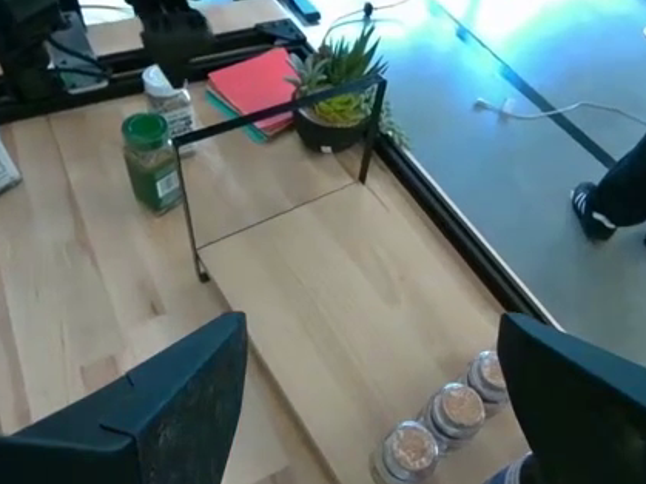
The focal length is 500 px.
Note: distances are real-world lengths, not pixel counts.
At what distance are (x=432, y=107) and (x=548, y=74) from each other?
676mm

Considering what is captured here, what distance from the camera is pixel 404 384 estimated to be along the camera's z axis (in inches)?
16.44

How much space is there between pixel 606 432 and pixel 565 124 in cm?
230.7

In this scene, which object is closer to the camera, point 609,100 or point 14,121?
point 14,121

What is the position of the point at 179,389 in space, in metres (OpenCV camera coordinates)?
(-0.020, 0.021, 0.070)

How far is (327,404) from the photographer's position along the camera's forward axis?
1.317 feet

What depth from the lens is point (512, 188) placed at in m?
1.814

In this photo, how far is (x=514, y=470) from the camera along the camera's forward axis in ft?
0.995

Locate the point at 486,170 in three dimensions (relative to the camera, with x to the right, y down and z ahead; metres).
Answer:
(0.614, -0.268, 1.861)

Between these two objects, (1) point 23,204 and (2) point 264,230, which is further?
(1) point 23,204

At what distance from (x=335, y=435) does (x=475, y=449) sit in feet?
0.368

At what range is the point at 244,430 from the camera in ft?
1.394

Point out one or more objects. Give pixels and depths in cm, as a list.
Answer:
- potted plant (344,57): 60.5 cm

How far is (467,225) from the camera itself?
1.908 ft

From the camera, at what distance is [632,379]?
71mm

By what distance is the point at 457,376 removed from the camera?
0.425 meters

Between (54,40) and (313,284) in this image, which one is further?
(54,40)

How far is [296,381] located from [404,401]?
0.297ft
